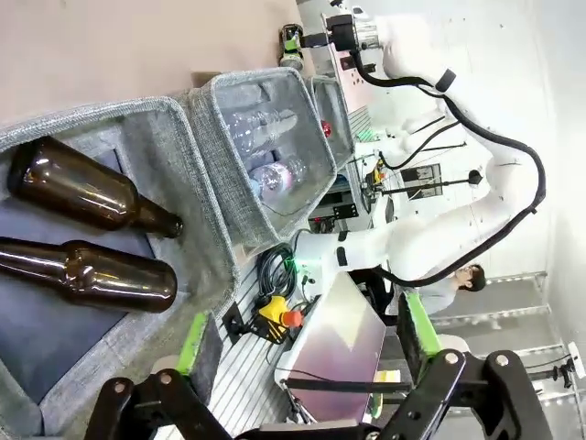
between the Bottle basket at (175, 151) and the spot at (363, 127) which is further from camera
Answer in a sentence.
The spot at (363, 127) is more distant.
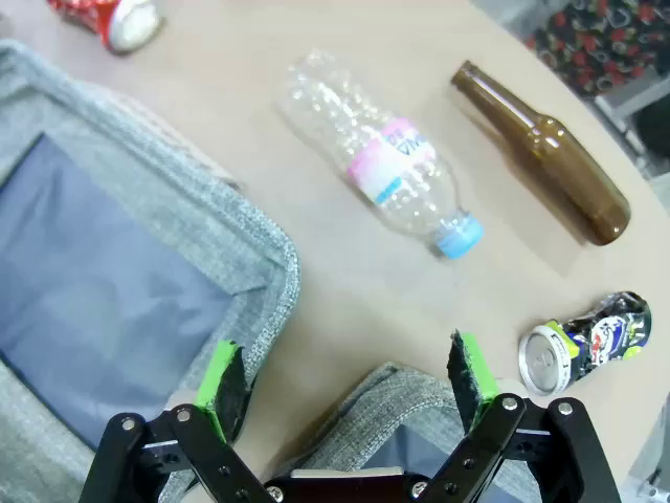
between the brown bottle at (544, 146) and the spot at (69, 80) which is further from camera
Answer in a sentence.
The brown bottle at (544, 146) is more distant.
